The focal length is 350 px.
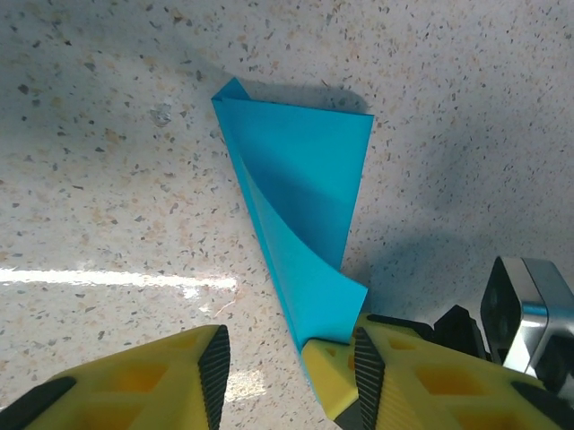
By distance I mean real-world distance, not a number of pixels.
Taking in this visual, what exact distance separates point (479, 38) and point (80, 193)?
219mm

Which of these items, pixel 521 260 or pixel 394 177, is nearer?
pixel 521 260

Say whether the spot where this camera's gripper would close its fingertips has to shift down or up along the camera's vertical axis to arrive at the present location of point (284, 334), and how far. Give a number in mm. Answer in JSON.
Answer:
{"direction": "down", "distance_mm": 36}

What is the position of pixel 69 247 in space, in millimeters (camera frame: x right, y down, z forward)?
(-80, 12, 127)

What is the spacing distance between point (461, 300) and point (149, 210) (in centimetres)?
28.5

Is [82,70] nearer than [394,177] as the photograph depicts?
Yes

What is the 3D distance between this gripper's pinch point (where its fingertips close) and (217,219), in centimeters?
7.6

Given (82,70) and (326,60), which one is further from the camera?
(326,60)

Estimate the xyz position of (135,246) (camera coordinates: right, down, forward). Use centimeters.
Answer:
(-6.1, 1.3, 13.9)

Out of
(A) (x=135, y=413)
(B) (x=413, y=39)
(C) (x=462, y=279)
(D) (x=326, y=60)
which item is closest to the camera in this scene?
(A) (x=135, y=413)

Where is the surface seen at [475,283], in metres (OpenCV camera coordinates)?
(0.171, 0.063, 0.315)

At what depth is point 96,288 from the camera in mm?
137

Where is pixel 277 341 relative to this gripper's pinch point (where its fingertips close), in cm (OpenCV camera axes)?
(-0.7, 4.0, 11.1)

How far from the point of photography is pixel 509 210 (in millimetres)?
297

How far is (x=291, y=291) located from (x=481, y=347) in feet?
0.385

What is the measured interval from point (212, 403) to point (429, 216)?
20.0 centimetres

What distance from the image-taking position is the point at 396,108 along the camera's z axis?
7.27 inches

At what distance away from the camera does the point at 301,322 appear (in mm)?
183

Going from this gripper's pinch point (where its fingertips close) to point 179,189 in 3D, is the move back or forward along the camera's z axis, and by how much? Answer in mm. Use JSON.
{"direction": "forward", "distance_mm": 47}

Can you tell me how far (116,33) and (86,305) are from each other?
0.101 metres

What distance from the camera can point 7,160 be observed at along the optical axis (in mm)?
108

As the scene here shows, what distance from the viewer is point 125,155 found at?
4.91 inches

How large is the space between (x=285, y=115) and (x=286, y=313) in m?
0.106

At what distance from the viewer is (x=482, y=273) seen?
31.3cm

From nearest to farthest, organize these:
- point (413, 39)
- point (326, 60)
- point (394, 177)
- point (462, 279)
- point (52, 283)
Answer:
point (52, 283)
point (326, 60)
point (413, 39)
point (394, 177)
point (462, 279)

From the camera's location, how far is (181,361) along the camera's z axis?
69mm

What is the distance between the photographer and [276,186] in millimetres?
161
